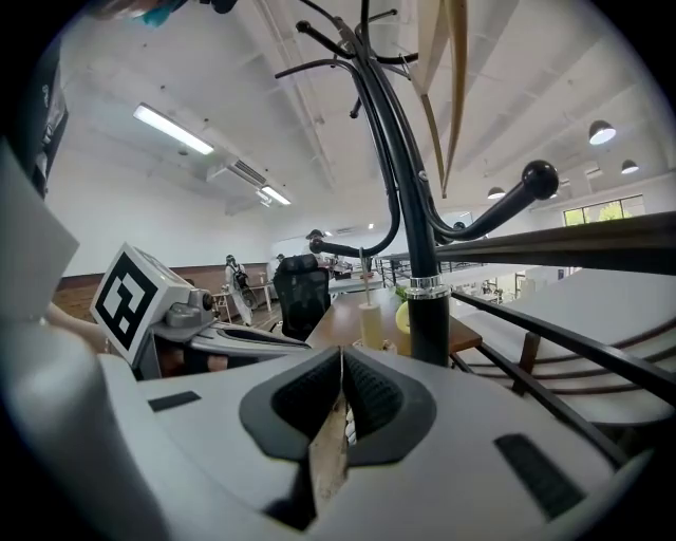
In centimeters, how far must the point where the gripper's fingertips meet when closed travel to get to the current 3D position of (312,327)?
137.9

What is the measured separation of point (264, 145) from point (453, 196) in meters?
4.77

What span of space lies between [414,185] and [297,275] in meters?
1.35

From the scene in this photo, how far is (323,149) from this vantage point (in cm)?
265.9

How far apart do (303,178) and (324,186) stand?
27.36 inches

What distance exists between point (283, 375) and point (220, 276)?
413.8cm

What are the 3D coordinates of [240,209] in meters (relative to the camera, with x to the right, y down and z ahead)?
(-2.633, -1.565, 3.618)

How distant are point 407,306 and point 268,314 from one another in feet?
12.79

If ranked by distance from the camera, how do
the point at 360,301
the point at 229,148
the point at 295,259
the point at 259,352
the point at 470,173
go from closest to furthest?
1. the point at 259,352
2. the point at 360,301
3. the point at 295,259
4. the point at 229,148
5. the point at 470,173

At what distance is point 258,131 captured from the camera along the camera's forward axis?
197.3cm

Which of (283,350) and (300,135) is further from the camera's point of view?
(300,135)

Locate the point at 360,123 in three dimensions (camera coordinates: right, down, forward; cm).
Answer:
(34.4, -258.8, 221.9)

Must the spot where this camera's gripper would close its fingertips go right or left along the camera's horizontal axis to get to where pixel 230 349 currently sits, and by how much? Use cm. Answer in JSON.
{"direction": "left", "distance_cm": 7.7}

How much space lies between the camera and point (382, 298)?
1065mm

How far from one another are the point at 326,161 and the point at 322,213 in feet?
5.22

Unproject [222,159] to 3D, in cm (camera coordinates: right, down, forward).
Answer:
(-198.9, -185.4, 198.3)

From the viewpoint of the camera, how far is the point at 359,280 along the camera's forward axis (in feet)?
6.61

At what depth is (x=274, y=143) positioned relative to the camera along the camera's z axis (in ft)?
7.69

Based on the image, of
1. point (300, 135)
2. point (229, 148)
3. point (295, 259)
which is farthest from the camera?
point (300, 135)

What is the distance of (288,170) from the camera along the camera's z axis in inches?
129.90

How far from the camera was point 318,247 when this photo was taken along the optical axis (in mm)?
211

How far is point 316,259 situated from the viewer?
1451mm

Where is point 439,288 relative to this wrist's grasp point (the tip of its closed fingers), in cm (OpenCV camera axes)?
(11.2, -3.2, 4.7)

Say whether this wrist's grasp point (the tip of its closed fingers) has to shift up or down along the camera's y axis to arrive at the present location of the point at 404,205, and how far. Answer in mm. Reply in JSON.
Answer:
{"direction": "up", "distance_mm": 125}

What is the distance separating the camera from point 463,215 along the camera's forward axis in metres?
3.88

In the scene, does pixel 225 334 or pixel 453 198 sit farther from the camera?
pixel 453 198

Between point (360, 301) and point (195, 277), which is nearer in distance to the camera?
point (360, 301)
